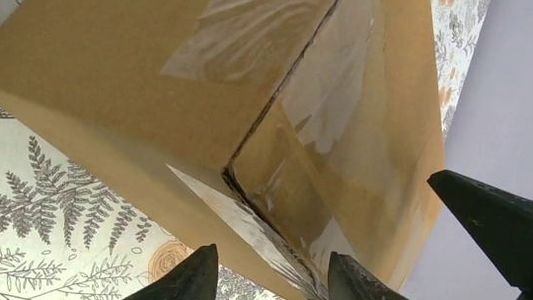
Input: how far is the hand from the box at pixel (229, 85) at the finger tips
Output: 64 mm
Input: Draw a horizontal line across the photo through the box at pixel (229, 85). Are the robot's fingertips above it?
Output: no
